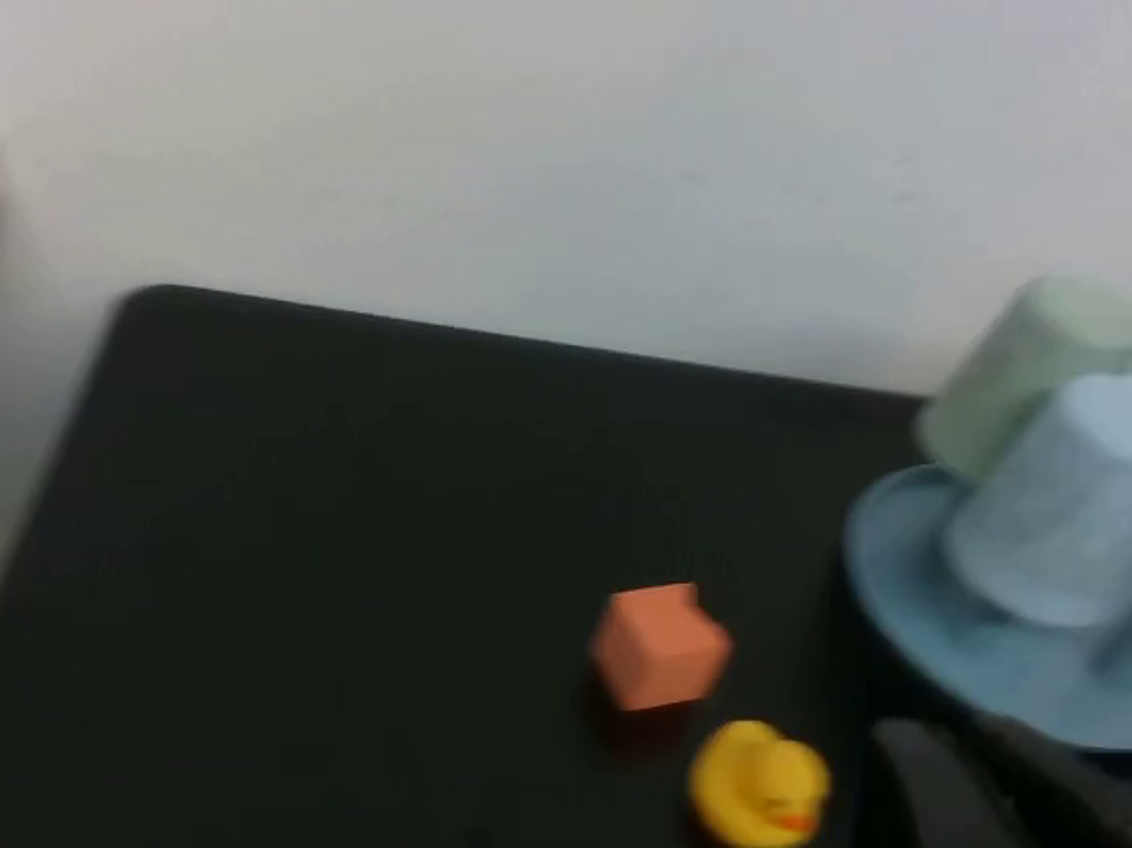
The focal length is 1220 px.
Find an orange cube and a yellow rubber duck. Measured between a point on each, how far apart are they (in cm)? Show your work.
Orange cube: at (662, 651), depth ≈ 53.7 cm
Yellow rubber duck: at (757, 786), depth ≈ 50.4 cm
Offset across the image ≈ 6.1 cm
Depth offset = 53.7 − 50.4 = 3.3 cm
Total distance = √(offset across the image² + depth offset²) = √(6.1² + 3.3²) = 6.9 cm
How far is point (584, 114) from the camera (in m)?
0.653
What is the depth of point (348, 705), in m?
0.520
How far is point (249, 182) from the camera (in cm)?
67.8
